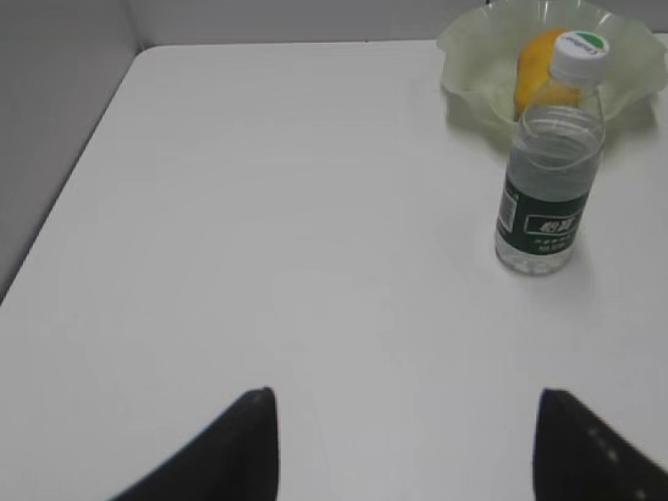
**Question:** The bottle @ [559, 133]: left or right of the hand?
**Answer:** right

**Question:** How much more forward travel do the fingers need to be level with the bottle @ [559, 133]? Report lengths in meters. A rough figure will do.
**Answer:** 0.27 meters

